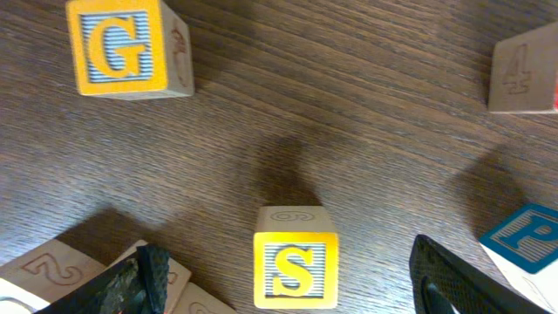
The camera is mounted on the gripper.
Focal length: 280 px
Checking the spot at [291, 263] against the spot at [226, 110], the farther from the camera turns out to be the spot at [226, 110].
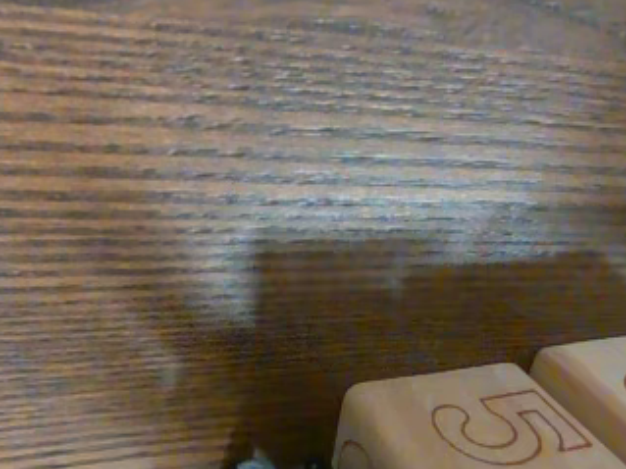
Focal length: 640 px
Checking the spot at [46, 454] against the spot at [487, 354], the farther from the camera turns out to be the spot at [487, 354].
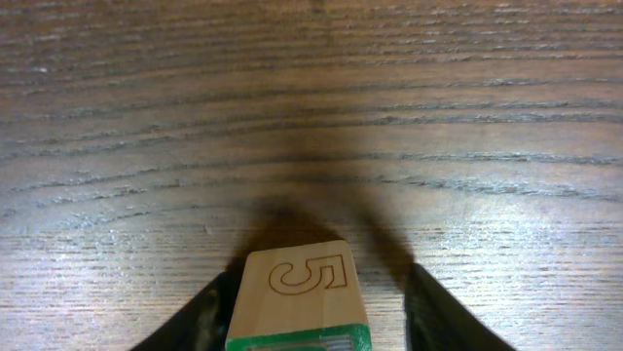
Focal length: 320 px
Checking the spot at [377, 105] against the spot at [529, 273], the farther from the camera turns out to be the spot at [529, 273].
